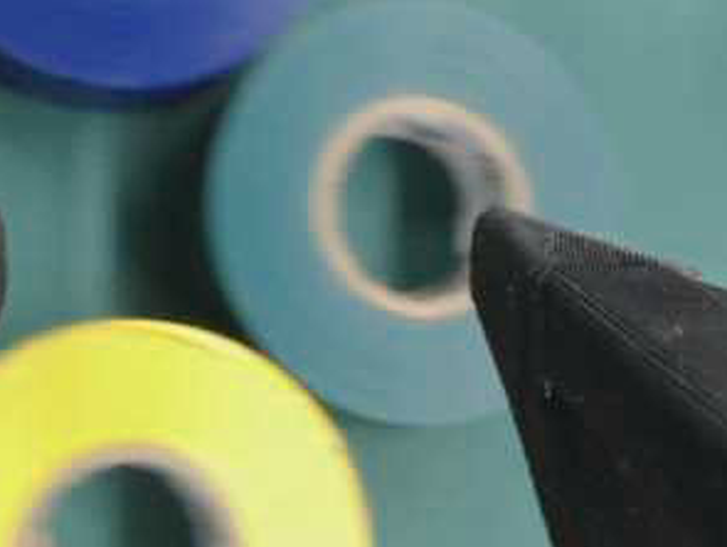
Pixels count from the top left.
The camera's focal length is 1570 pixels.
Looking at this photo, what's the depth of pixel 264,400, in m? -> around 0.245 metres
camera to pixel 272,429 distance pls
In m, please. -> around 0.245 metres
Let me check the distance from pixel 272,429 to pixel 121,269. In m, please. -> around 0.038 metres
